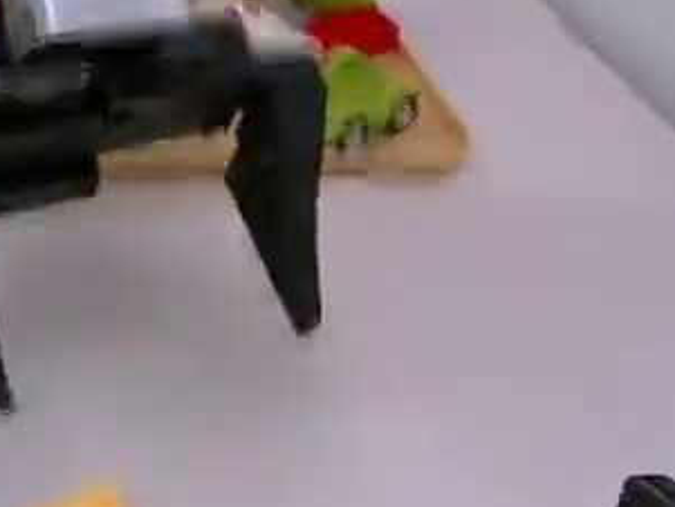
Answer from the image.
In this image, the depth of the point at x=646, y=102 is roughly 0.710 m.
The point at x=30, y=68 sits 0.250 m from the camera.
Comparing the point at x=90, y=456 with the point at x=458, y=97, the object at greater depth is the point at x=458, y=97.
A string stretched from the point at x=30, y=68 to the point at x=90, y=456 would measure 0.162 m.
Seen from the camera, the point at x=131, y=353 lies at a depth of 0.388 m.
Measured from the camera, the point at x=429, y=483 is 0.370 m away.
